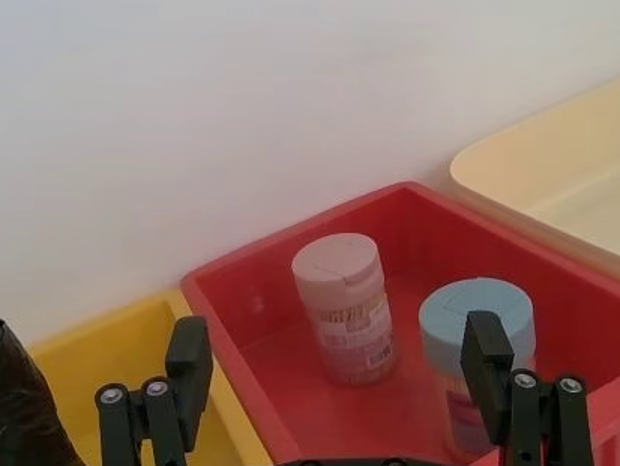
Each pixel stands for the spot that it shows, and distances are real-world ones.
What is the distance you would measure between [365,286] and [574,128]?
0.276 m

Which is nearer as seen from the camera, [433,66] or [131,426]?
[131,426]

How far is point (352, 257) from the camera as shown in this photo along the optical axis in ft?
1.112

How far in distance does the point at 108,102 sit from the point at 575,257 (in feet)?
0.898

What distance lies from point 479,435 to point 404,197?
0.210m

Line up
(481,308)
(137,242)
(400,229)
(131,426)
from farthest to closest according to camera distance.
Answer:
(400,229) → (137,242) → (481,308) → (131,426)

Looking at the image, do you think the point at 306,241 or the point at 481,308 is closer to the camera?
the point at 481,308

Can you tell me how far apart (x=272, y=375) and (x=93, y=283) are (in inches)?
5.00

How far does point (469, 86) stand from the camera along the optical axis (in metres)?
0.459

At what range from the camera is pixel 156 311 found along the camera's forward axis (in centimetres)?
37.6

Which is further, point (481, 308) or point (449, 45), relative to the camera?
point (449, 45)

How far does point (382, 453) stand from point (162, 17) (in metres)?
0.274

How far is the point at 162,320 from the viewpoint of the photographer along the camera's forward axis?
0.379 meters

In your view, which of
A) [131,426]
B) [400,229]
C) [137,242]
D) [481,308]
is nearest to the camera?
[131,426]

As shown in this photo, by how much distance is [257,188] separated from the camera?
0.400 m

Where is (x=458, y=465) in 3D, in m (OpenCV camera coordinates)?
(0.077, 0.120, 0.296)

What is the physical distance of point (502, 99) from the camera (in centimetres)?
47.7

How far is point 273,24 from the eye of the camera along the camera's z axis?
1.237 ft

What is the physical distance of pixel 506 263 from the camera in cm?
35.3

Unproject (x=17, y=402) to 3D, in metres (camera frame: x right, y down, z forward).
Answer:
(-0.090, 0.052, 0.178)

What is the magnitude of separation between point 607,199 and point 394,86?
0.737 feet

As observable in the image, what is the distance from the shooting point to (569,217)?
0.495 metres

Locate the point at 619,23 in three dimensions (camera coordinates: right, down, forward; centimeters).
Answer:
(26.6, -17.9, 51.5)
